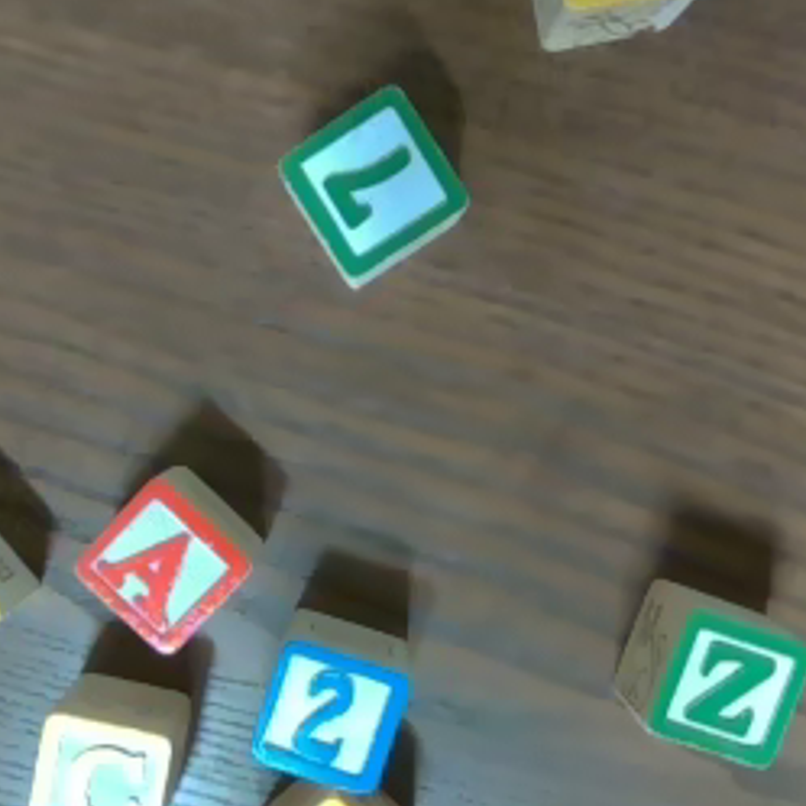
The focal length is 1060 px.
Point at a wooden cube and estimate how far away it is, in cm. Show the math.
Location: (710, 678)
Edge pixels: (626, 644), (793, 707)
Span in the image = sqrt((793 - 626)^2 + (707 - 644)^2) = 178 px
Actual span ≈ 3.8 cm
Depth = focal length * actual span / span in the image = 1060 * 3.8 / 178 = 22.6 cm
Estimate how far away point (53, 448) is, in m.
0.258
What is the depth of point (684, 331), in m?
0.248
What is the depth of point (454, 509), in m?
0.256
